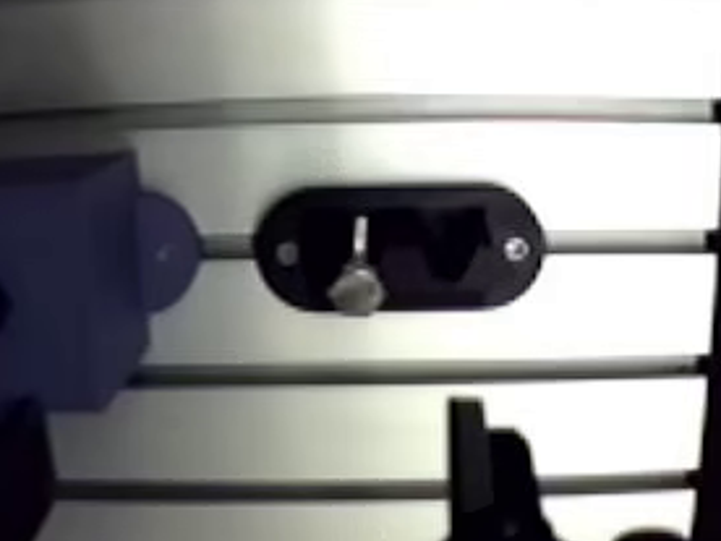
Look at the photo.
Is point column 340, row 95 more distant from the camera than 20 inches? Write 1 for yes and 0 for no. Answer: 0
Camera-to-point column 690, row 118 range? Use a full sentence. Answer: The camera depth at point column 690, row 118 is 14.0 inches.
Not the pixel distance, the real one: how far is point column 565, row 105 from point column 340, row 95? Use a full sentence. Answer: Point column 565, row 105 and point column 340, row 95 sit about 3.2 inches from each other.
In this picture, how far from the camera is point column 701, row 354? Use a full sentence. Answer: From the lens, point column 701, row 354 is about 14.9 inches away.
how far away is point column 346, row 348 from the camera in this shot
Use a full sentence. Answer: The camera is separated from point column 346, row 348 by 14.9 inches.
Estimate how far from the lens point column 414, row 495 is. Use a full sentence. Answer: The camera's distance to point column 414, row 495 comes out to 15.6 inches.
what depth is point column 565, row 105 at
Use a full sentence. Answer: From where the picture was taken, point column 565, row 105 is about 14.2 inches away.
